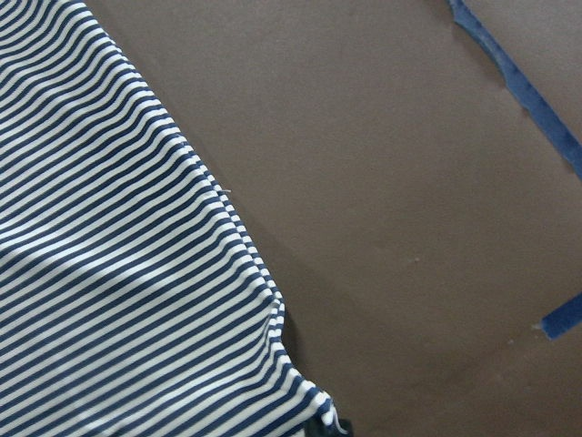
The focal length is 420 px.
Where in the image do you see the cloth, and how far from the camera (in centimeters)? column 119, row 273, 20.9 cm
Please give distance of point column 285, row 151 from point column 89, row 234. Measure in centimeters. Best guess: 10.8 cm.
